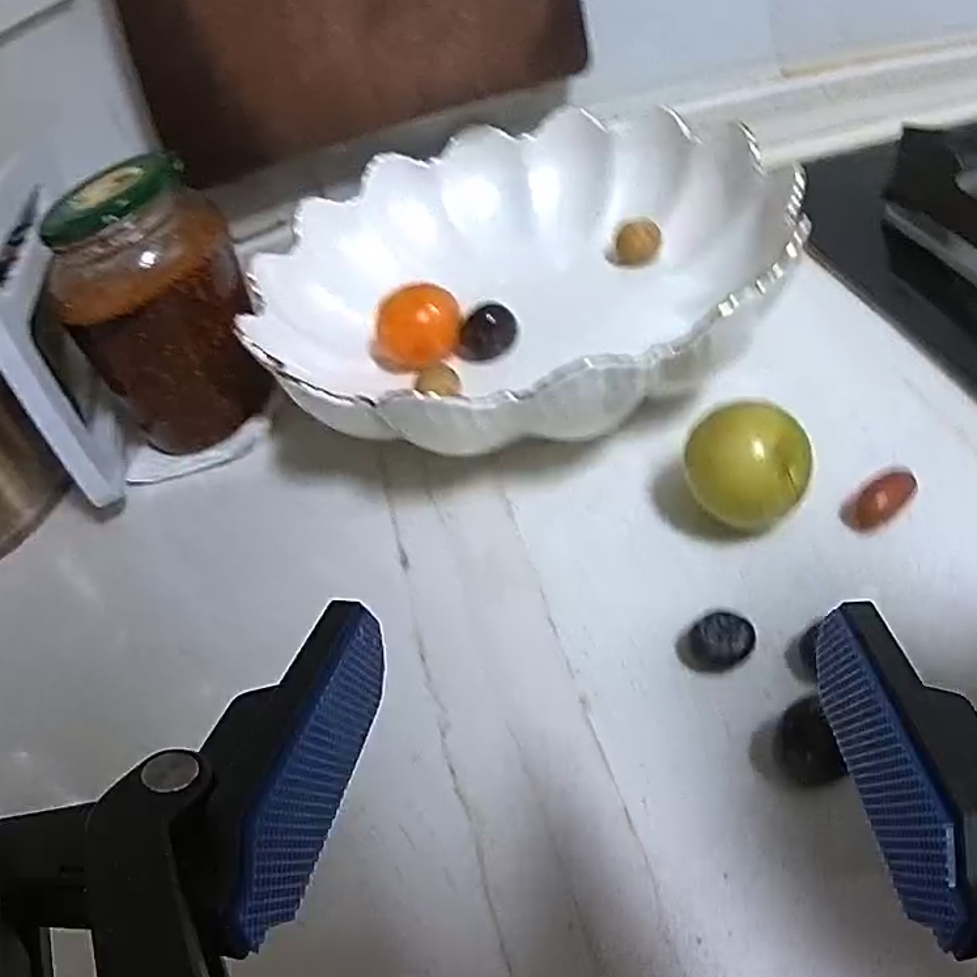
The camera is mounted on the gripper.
[request] in this photo, which way does the white scalloped bowl at (510, 222) have to slide to end up at the green round fruit at (750, 453): right or left?
A. left
B. right
[reply] B. right
[request] Would a robot that picked up the jar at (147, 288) and carried it to the white scalloped bowl at (510, 222) need to move it farther from the camera or closer to the camera?
A. closer
B. farther
[reply] B. farther
[request] I need the jar at the dark cherry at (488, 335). Do I move it left or right in the picture?
A. left
B. right
[reply] B. right
[request] To get the green round fruit at (750, 453) over to the white scalloped bowl at (510, 222), would it have to move closer to the camera or farther from the camera?
A. closer
B. farther
[reply] B. farther
[request] Hey, can you tell me if the green round fruit at (750, 453) is narrower than 0.07 m?
A. No
B. Yes
[reply] B. Yes
[request] Tell me if the green round fruit at (750, 453) is up or down from the white scalloped bowl at (510, 222) in this photo.
A. up
B. down
[reply] B. down
[request] in the photo, does the green round fruit at (750, 453) have to go down or up to get to the jar?
A. down
B. up
[reply] B. up
